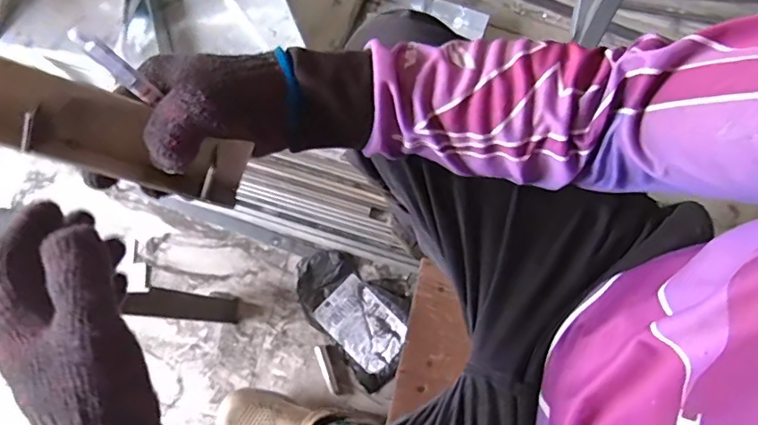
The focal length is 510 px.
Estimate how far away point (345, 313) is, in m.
0.848
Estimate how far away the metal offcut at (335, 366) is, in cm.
84.2
